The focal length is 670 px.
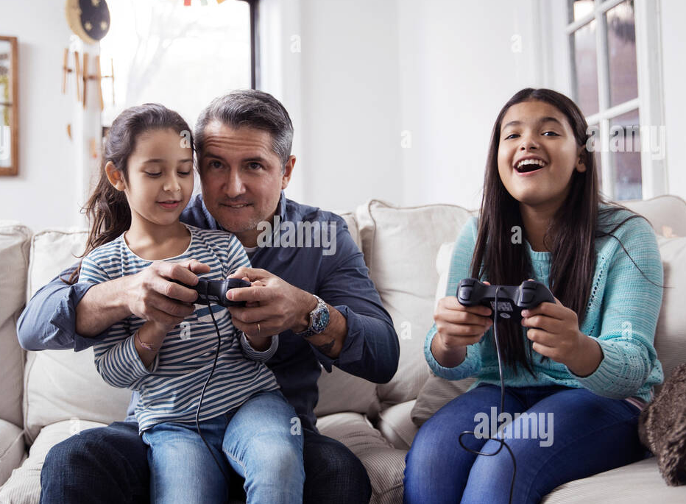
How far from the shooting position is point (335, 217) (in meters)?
1.57

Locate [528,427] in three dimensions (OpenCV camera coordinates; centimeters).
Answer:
(31, 29, 113)

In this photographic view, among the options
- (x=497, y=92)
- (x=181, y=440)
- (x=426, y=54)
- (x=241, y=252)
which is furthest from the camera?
(x=426, y=54)

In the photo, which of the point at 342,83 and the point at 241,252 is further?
the point at 342,83

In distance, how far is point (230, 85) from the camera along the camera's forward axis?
4077 millimetres

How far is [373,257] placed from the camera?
1.83 m

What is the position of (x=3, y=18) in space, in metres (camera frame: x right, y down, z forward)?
(-1.77, -1.21, 3.39)

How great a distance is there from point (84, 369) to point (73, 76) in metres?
2.48

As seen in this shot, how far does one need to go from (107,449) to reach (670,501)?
84 cm

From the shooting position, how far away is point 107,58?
3686 millimetres

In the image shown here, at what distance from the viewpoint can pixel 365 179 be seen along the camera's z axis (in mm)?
4084

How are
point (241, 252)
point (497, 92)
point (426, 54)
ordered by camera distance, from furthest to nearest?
1. point (426, 54)
2. point (497, 92)
3. point (241, 252)

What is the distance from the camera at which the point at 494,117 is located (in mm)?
3109

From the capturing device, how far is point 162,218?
1.22 metres

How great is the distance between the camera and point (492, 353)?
52.3 inches

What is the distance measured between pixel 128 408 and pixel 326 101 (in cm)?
290

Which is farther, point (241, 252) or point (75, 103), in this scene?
point (75, 103)

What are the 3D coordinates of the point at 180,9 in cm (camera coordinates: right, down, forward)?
(-96, -144, 393)

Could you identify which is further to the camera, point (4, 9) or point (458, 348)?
point (4, 9)

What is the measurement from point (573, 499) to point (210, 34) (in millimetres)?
3619

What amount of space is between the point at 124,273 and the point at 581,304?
857mm

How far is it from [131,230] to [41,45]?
8.81 ft

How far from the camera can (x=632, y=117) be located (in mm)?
2390
